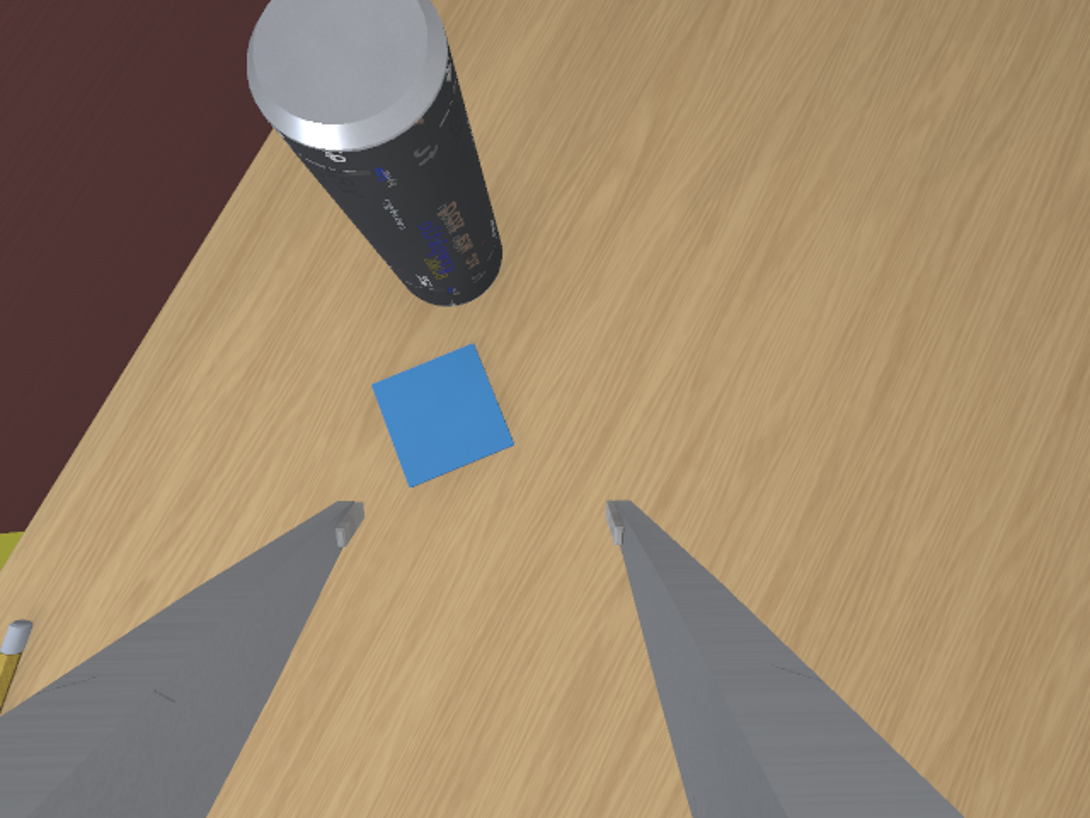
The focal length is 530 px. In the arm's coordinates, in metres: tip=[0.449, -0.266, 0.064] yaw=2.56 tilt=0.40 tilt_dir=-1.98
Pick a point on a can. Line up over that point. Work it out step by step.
Can: pixel (382, 133)
Where the gripper would land: (520, 494)
Error right in the picture: about -0.025 m
Error up in the picture: about 0.094 m
Picture right, in the arm's axes = (cos(yaw), sin(yaw)) = (cos(2.56), sin(2.56)) = (-0.836, 0.549)
Picture up, in the arm's axes = (-sin(yaw), cos(yaw)) = (-0.549, -0.836)
Move = error right * picture right + error up * picture up = -0.025 * (-0.836, 0.549) + 0.094 * (-0.549, -0.836) = (-0.031, -0.092) m
New position = tip + move = (0.449, -0.266) + (-0.031, -0.092) = (0.418, -0.358) m
Length of the move = sqrt((-0.031)^2 + (-0.092)^2) = 0.097 m
Lined up to begin with (within 0.02 m)? 0.097 >= 0.02, so no
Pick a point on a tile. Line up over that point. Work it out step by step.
Tile: pixel (441, 414)
Where the gripper would land: (520, 494)
Error right in the picture: about -0.038 m
Error up in the picture: about 0.037 m
Picture right, in the arm's axes = (cos(yaw), sin(yaw)) = (cos(2.56), sin(2.56)) = (-0.836, 0.549)
Picture up, in the arm's axes = (-sin(yaw), cos(yaw)) = (-0.549, -0.836)
Move = error right * picture right + error up * picture up = -0.038 * (-0.836, 0.549) + 0.037 * (-0.549, -0.836) = (0.011, -0.052) m
New position = tip + move = (0.449, -0.266) + (0.011, -0.052) = (0.460, -0.318) m
Length of the move = sqrt(0.011^2 + (-0.052)^2) = 0.053 m
Lined up to begin with (within 0.02 m)? 0.053 >= 0.02, so no
